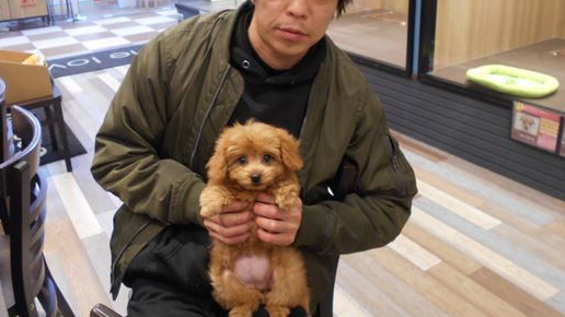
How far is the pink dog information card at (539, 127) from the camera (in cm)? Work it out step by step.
Edge pixels: (511, 119), (559, 133)
Real span ≈ 23.0 cm
Span in pixels = √((559 - 511)² + (133 - 119)²) = 50 px
Focal length ≈ 490 px
Distance from the camera = focal length × real span / span in pixels = 490 × 23.0 / 50 = 225.4 cm
